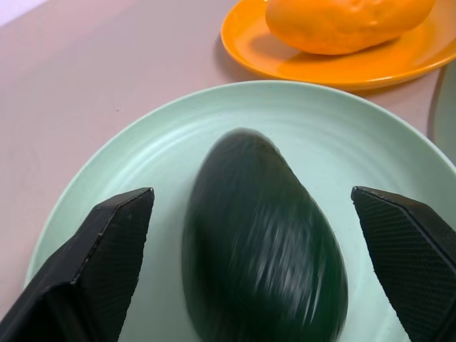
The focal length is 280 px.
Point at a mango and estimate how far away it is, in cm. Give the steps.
Location: (349, 21)
Endpoints: (268, 27), (415, 27)
Apparent size = 415 - 268 = 147 px
Physical size ≈ 10.5 cm
Depth = focal length × physical size / apparent size = 280 × 10.5 / 147 = 20.0 cm
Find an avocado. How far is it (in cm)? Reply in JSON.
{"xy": [263, 243], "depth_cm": 8.7}
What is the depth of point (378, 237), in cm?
8.4
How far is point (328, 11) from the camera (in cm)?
18.5
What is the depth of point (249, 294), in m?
0.080
